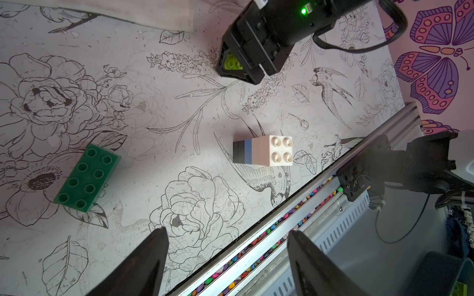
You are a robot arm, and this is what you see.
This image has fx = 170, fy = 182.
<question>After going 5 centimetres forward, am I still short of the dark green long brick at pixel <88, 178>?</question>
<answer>yes</answer>
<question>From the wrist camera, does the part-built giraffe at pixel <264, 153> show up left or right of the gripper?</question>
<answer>Should be right.</answer>
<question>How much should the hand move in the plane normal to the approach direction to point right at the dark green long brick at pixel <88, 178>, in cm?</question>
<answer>Move the gripper 15.1 centimetres left and 2.2 centimetres down.</answer>
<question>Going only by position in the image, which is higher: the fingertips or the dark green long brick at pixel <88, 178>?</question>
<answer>The dark green long brick at pixel <88, 178> is higher in the image.</answer>
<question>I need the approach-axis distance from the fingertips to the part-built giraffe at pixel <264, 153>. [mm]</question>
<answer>The part-built giraffe at pixel <264, 153>: 101 millimetres.</answer>
